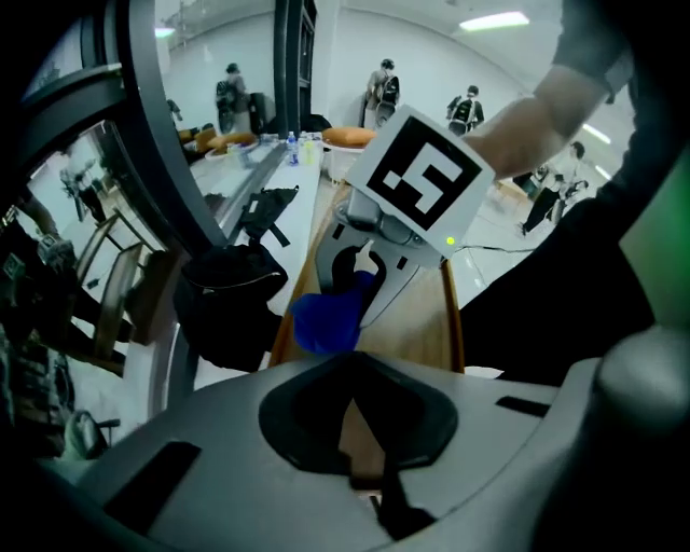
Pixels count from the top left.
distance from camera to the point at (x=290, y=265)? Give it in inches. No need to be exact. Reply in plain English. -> In camera coordinates, the point at (x=290, y=265) has a depth of 25 inches.
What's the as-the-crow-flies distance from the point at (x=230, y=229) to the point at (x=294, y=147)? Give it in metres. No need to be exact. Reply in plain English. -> Between the point at (x=230, y=229) and the point at (x=294, y=147), the distance is 0.85 metres.
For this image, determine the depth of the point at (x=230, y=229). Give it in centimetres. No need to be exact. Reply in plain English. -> The z-distance from the camera to the point at (x=230, y=229) is 62 centimetres.
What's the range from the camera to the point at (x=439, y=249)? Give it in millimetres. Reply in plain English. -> The estimated depth of the point at (x=439, y=249) from the camera is 104 millimetres.
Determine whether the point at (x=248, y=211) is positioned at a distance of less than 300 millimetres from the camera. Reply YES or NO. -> NO
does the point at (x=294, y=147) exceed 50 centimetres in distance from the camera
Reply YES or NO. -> YES
